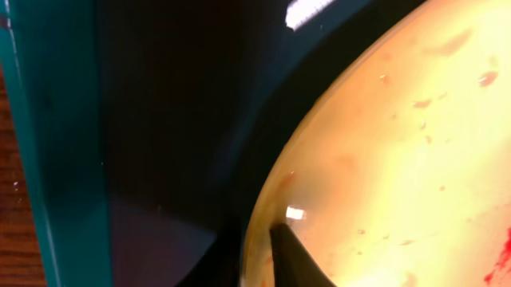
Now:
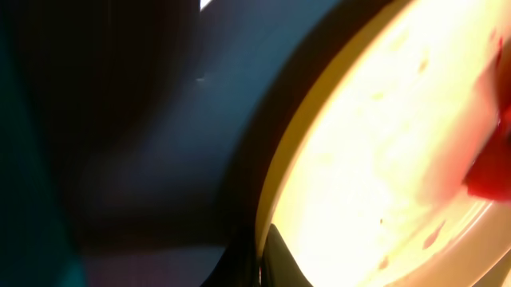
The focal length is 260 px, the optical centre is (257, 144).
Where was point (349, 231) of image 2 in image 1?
[364, 268]
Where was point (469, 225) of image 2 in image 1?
out of view
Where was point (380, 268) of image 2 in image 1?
out of view
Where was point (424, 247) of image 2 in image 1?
out of view
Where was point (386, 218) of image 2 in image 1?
[414, 267]
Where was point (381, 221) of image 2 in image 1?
[406, 268]
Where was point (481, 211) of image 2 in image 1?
out of view
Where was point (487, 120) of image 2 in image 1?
out of view
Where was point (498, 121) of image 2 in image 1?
out of view
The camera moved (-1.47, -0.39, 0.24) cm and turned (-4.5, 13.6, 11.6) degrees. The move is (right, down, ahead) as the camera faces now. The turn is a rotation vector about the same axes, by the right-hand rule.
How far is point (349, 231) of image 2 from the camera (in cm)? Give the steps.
Same point in image 1: (364, 268)
Lens distortion: small
With the camera's turn undone = (364, 268) rotated by (4.5, -13.6, -11.6) degrees = (313, 221)
Parallax in x = 313 - 349 = -36 px
Pixels from centre = 313 - 257 = 56 px
Depth = (focal length * move right - pixels from centre * move ahead) / parallax = (260 * (-1.47) - 56 * 0.24) / (-36) = (-382.2 - 13.44) / (-36) = -395.64 / (-36) = 11.0 cm
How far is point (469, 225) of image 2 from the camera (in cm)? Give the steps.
Same point in image 1: out of view, so can't triangulate
Depth by eye ~ 15.4 cm
